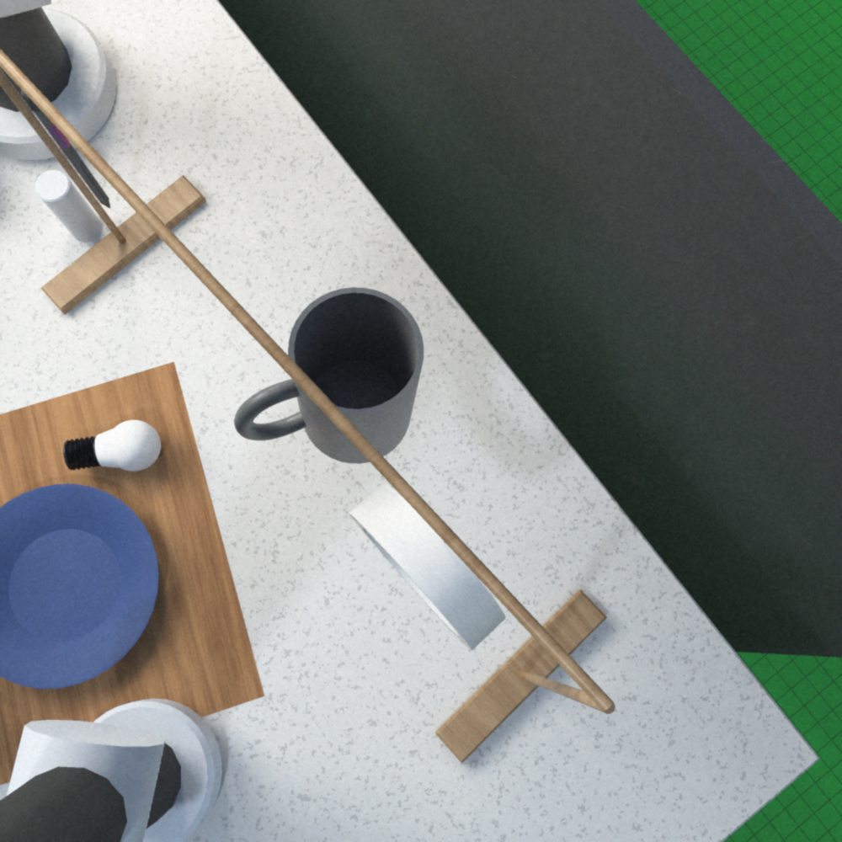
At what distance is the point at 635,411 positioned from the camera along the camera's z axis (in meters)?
0.951

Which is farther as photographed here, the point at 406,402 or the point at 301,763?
the point at 301,763

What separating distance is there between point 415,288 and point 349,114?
1.693 ft

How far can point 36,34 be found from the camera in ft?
2.340

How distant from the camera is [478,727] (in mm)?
672

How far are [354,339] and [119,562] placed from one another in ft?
1.078

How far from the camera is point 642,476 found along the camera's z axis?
3.478ft

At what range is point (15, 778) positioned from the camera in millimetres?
509

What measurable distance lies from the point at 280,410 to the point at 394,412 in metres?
0.317

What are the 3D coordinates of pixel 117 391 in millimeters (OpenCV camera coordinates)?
(-260, -25, 746)

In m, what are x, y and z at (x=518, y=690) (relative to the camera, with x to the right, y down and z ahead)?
(0.076, 0.209, 0.678)

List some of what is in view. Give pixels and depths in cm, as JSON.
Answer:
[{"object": "cylinder", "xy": [68, 205], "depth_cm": 71.8}]

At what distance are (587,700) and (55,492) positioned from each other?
485 millimetres

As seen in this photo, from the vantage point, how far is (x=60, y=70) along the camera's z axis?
760mm

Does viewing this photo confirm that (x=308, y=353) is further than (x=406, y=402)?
Yes

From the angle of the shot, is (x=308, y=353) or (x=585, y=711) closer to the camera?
(x=308, y=353)

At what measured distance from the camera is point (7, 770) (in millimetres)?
674

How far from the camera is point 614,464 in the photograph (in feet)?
3.698
